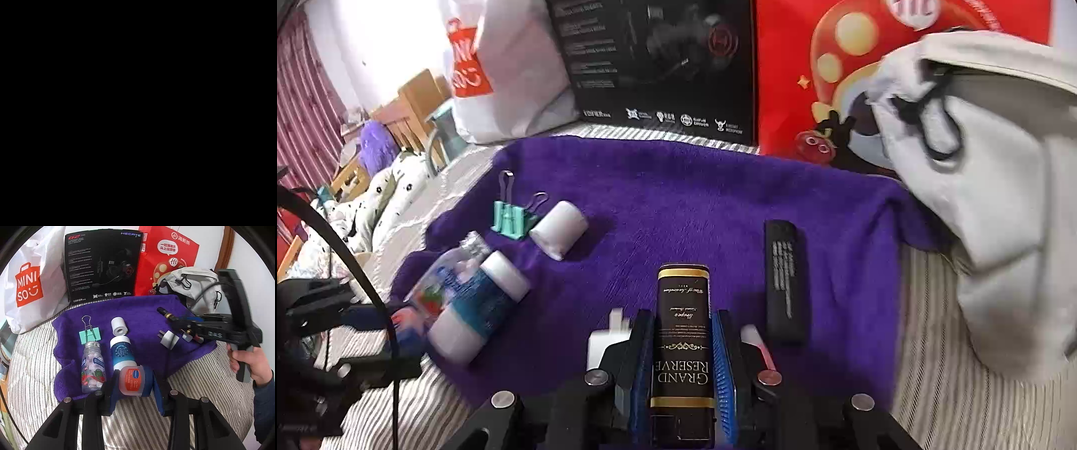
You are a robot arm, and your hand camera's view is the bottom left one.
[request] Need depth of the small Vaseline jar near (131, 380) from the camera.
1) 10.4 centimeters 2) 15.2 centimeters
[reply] 1
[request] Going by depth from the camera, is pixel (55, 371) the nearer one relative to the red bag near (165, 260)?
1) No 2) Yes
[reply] 2
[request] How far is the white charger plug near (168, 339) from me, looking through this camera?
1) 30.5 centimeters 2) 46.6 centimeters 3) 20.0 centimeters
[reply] 3
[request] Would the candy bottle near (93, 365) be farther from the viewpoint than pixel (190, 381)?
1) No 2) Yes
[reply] 1
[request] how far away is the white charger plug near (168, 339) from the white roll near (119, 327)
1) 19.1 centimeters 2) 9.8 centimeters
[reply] 2
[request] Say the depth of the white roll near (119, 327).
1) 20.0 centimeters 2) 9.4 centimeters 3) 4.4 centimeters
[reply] 1
